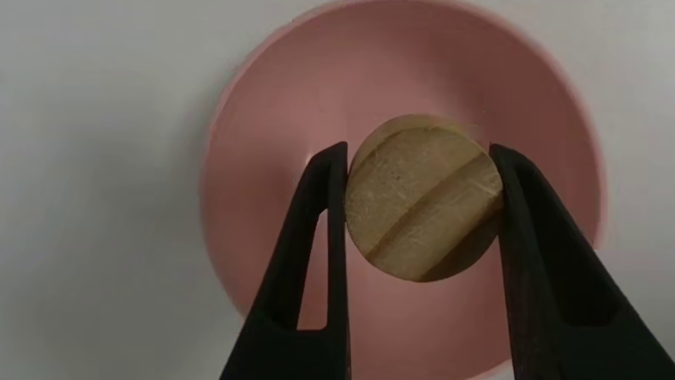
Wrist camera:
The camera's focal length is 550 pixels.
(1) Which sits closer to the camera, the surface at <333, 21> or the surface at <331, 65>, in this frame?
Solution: the surface at <333, 21>
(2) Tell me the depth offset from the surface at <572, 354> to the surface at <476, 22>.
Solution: around 4.8in
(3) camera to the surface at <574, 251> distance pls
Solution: around 3.4in
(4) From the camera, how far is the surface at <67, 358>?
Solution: around 12.9in
